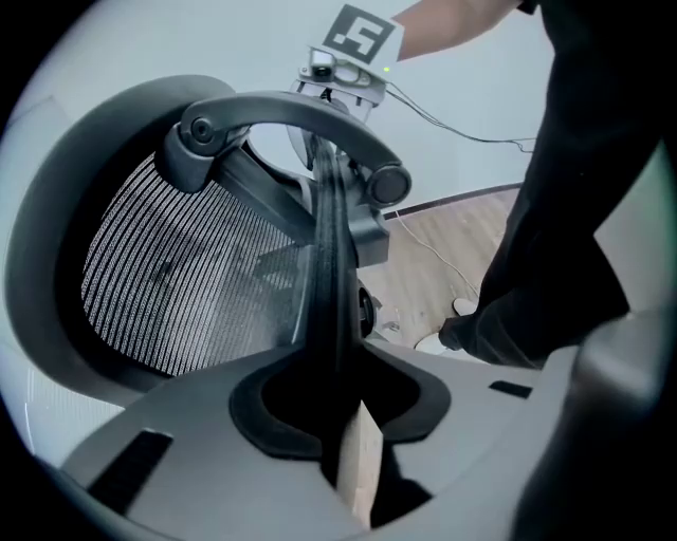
**Question:** Quick one: depth of the spot at pixel (413, 312)?
**Answer:** roughly 94.4 centimeters

**Question:** Quick one: depth of the spot at pixel (422, 303)?
**Answer:** roughly 94.9 centimeters

**Question:** Quick one: depth of the spot at pixel (433, 321)?
**Answer:** roughly 87.4 centimeters

**Question:** Quick one: depth of the spot at pixel (463, 312)?
**Answer:** roughly 81.9 centimeters

**Question:** Quick one: depth of the spot at pixel (457, 293)?
**Answer:** roughly 89.7 centimeters

**Question:** Quick one: depth of the spot at pixel (460, 295)?
**Answer:** roughly 88.4 centimeters

**Question:** is the spot at pixel (365, 273) further away than 50 centimeters from cam
(yes/no)
**Answer:** yes

**Question:** Give an estimate of the distance between the spot at pixel (433, 321) and the spot at pixel (422, 303).
**Answer:** roughly 13.3 centimeters

